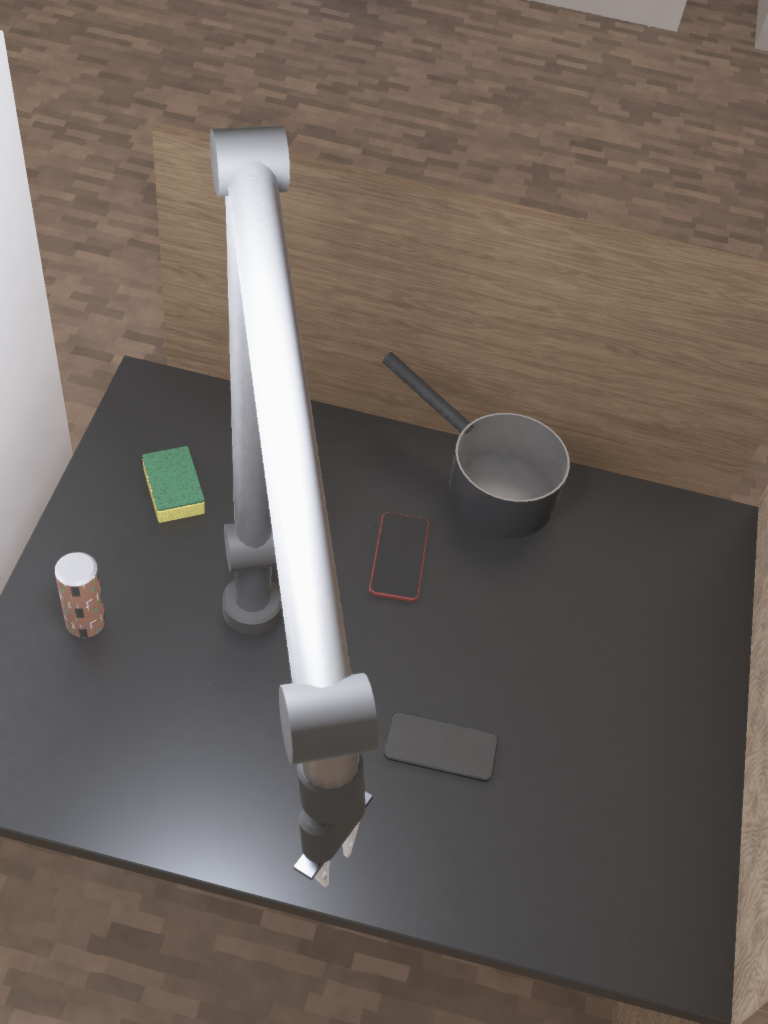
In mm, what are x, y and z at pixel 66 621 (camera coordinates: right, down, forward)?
(-425, 147, 1637)

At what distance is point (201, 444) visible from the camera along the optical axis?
188.1 centimetres

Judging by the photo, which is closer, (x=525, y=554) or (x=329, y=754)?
(x=329, y=754)

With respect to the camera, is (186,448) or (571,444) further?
(571,444)

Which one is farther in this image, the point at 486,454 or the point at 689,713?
the point at 486,454

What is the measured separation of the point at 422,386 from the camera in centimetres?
184.7

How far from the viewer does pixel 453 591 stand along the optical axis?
1.761 metres

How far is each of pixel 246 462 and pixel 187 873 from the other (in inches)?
19.74

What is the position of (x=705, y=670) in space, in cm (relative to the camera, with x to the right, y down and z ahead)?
(45.3, 22.3, 172.1)

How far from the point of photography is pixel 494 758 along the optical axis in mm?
1599

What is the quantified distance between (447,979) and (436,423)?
0.971 m

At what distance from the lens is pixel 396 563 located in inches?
69.73

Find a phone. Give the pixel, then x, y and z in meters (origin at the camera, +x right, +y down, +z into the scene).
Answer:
[399, 557], at (0.023, 0.066, 1.778)

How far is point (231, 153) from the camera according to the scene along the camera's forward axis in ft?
3.774

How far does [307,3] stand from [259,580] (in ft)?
9.240

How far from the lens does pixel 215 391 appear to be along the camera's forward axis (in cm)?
195.0

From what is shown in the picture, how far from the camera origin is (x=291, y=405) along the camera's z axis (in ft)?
3.468

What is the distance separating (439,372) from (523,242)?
0.331 meters
